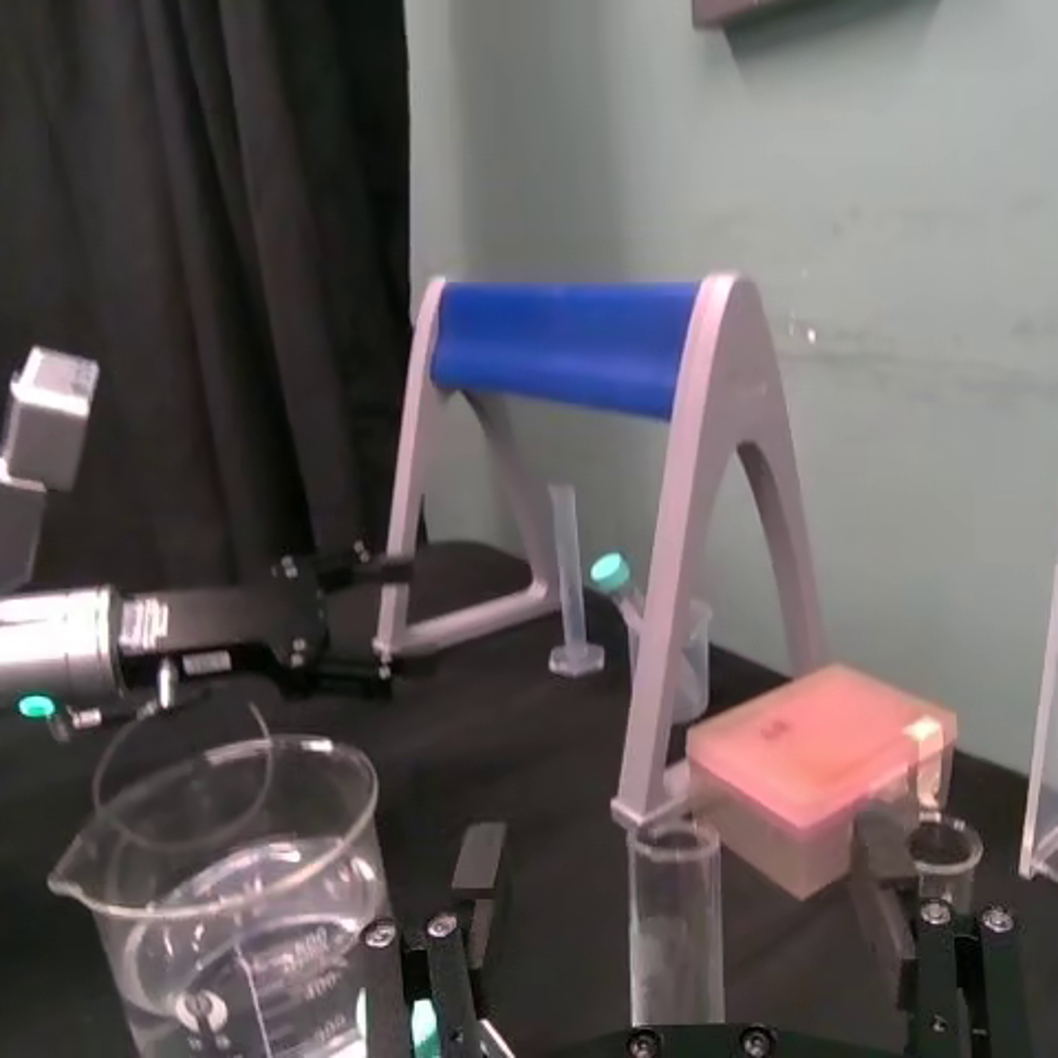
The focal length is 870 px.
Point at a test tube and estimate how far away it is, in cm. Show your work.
Location: (574, 660)
Edges: (576, 512), (576, 675)
Apparent span = 675 - 512 = 163 px
Actual span ~ 11.9 cm
Depth = focal length * actual span / apparent span = 870 * 11.9 / 163 = 63.5 cm
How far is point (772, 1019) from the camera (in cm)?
34.2
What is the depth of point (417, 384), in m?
0.620
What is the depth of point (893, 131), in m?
0.730
